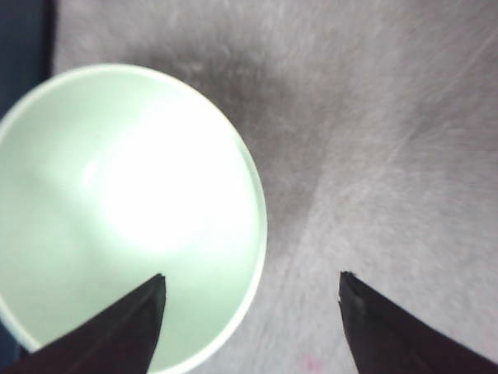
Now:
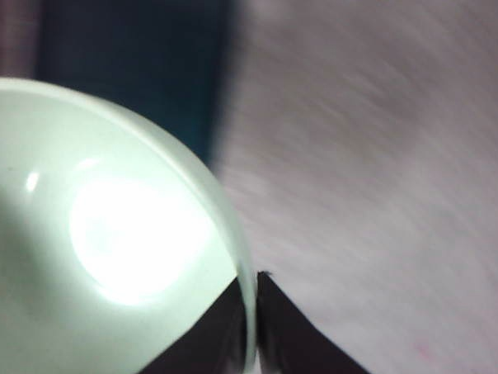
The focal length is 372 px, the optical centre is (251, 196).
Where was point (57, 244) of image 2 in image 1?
out of view
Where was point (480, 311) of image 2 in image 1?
hidden
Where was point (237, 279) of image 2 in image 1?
on the gripper
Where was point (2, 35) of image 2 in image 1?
out of view
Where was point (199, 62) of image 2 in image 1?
[0, 70]
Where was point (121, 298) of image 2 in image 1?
out of view
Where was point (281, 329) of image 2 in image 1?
on the gripper
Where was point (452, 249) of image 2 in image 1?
[317, 232]
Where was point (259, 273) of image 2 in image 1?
on the gripper
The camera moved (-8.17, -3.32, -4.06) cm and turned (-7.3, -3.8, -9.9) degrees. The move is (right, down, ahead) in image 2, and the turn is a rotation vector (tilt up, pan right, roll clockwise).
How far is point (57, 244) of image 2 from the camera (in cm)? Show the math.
Match in image 1: out of view, so can't triangulate
Depth by eye ≈ 15.8 cm
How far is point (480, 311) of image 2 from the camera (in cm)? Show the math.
Match in image 1: hidden, so can't triangulate
Depth by eye ≈ 24.2 cm
